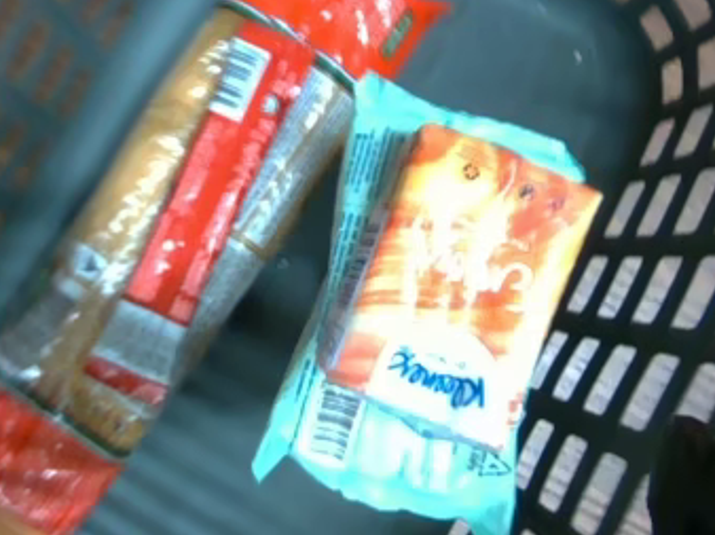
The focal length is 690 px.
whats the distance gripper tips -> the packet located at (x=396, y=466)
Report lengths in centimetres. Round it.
12 cm

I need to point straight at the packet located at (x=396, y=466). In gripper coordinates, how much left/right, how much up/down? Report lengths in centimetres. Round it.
right: 3 cm, down: 8 cm

